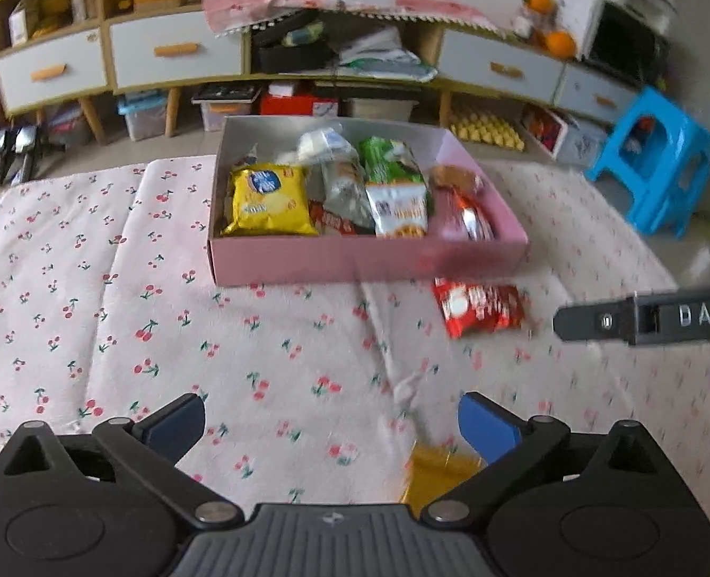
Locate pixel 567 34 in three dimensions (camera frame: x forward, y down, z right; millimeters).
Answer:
(964, -842, 712)

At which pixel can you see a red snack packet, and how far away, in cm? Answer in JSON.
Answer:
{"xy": [481, 307], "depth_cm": 27.5}

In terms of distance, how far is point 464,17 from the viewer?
0.907 m

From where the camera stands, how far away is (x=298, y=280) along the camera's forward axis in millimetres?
280

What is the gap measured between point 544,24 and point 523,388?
51.77 inches

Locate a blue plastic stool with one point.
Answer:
(653, 167)

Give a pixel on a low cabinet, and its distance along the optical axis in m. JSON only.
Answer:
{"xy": [175, 50], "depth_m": 0.808}

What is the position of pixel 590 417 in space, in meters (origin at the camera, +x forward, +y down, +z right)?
(0.245, 0.093, 0.177)

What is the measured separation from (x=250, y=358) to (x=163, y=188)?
0.213 meters

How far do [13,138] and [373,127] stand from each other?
3.704 feet

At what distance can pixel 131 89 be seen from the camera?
857mm

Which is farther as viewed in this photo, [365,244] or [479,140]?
[479,140]

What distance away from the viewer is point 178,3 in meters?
0.729

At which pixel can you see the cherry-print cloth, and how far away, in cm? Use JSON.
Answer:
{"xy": [122, 315], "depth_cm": 24.4}

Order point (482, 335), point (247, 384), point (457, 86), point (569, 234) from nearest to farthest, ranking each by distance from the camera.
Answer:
point (247, 384), point (482, 335), point (569, 234), point (457, 86)

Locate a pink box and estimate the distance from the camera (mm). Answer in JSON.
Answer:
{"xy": [366, 261], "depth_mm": 280}

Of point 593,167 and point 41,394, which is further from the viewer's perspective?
point 593,167

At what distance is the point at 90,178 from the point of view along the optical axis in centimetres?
34.6

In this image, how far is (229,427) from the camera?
206 millimetres

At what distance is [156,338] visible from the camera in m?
0.236

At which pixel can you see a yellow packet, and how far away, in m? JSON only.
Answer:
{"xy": [440, 474], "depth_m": 0.192}

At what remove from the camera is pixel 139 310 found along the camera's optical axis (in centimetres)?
24.8

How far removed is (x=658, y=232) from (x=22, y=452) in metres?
1.597
